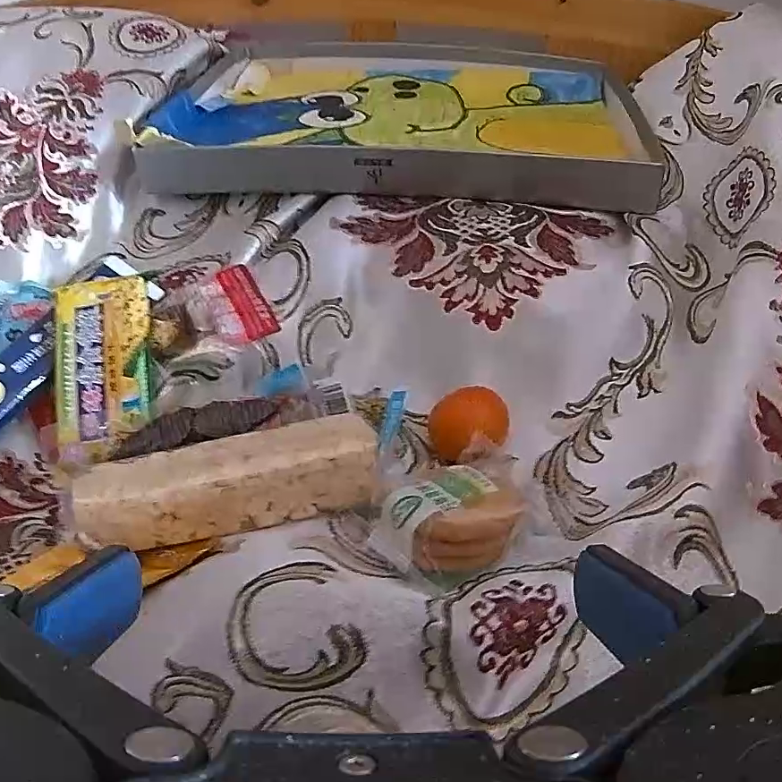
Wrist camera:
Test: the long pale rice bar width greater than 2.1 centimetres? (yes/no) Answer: Yes.
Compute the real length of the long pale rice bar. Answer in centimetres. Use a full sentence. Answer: The length of the long pale rice bar is about 12.4 centimetres.
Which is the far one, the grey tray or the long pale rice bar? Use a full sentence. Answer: In this photo, of the grey tray and the long pale rice bar, the more distant one is the grey tray.
